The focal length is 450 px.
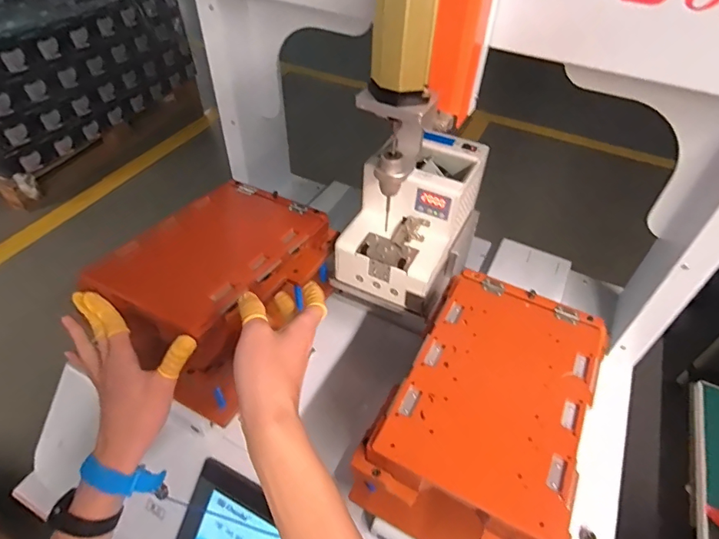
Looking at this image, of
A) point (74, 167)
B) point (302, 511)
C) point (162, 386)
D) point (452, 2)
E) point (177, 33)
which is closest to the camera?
point (302, 511)

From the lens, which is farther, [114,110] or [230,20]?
[114,110]

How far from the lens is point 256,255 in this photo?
522mm

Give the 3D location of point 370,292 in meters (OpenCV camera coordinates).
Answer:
(0.015, 0.030, 0.595)

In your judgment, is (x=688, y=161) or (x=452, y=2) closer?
(x=452, y=2)

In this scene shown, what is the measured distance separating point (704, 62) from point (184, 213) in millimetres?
554

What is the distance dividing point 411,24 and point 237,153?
0.472 metres

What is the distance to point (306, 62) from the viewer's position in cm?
108.4

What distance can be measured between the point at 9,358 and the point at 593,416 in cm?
162.1

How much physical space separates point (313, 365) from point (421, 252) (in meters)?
0.221

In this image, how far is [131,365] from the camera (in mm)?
449

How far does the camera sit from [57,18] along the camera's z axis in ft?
5.862

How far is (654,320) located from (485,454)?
1.153ft

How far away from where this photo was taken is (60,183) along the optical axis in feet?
6.628

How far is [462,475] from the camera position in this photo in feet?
1.223

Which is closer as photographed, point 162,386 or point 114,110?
point 162,386

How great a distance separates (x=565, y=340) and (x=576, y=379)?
0.150 feet

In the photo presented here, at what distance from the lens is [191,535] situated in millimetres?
540

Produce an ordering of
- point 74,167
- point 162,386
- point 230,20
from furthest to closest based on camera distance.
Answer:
point 74,167
point 230,20
point 162,386

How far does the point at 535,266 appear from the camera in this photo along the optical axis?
2.416ft

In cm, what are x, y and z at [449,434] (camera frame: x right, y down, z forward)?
(8.0, 14.7, 39.6)

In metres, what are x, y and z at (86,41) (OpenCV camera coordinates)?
(-1.126, -0.943, 1.880)

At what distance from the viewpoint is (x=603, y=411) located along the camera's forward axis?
0.585m
